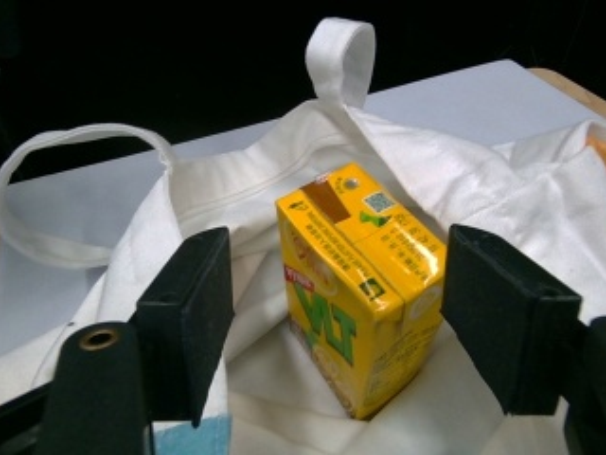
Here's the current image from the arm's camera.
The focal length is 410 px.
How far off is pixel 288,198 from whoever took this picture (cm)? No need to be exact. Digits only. 16
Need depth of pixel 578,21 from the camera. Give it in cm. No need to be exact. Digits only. 115
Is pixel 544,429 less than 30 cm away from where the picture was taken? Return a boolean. True
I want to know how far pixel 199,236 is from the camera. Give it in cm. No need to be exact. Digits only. 10
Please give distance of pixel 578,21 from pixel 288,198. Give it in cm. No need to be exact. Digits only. 139
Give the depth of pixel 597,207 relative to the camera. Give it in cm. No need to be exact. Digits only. 15
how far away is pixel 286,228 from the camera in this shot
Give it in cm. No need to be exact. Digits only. 16
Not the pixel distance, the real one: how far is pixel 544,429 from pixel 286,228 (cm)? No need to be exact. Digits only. 12
